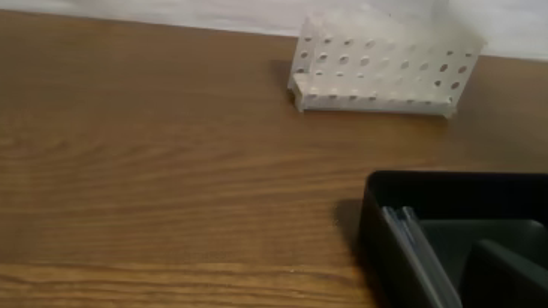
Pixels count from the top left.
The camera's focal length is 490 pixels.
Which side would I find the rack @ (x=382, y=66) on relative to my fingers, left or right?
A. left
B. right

B

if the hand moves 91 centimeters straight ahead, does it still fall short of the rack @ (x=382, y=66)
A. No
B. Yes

A

